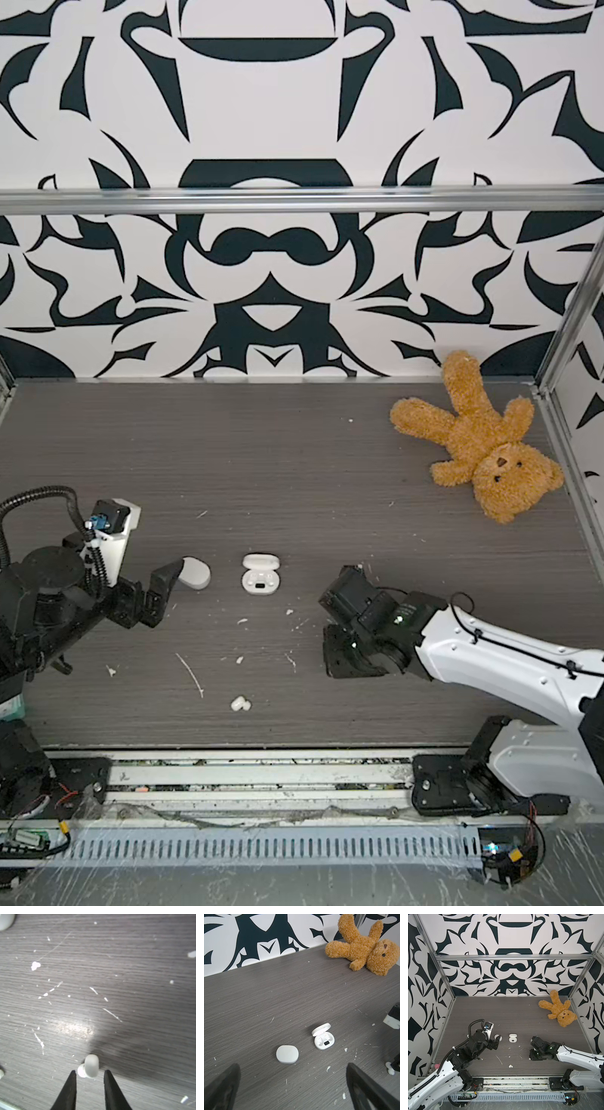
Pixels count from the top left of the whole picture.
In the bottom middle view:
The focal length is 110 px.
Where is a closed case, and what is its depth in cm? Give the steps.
Location: (287, 1054)
Edge pixels: (275, 1053), (298, 1055)
Apparent size = √((298 − 275)² + (1055 − 1053)²) = 23 px
Actual size ≈ 6.0 cm
Depth = focal length × actual size / apparent size = 110 × 6.0 / 23 = 28.7 cm
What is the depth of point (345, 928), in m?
0.518
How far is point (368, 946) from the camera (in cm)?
50.5
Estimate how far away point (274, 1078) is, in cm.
28.0
